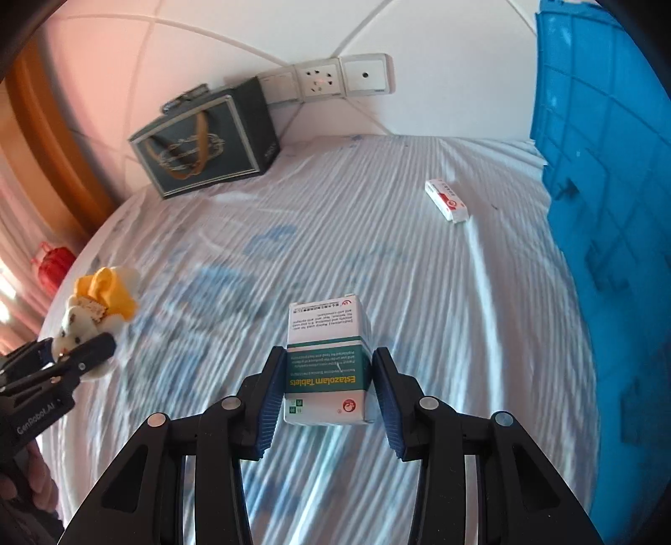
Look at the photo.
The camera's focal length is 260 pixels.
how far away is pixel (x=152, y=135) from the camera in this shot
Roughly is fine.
Somewhere near 34 centimetres.
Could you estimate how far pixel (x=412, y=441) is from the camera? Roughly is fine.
That's 6 centimetres.
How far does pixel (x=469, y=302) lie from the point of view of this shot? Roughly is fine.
21 centimetres, roughly.
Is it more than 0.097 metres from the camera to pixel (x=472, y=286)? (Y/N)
Y
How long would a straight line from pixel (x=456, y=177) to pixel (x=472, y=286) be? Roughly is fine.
Around 19 centimetres.
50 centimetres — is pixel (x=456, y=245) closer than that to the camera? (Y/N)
Y
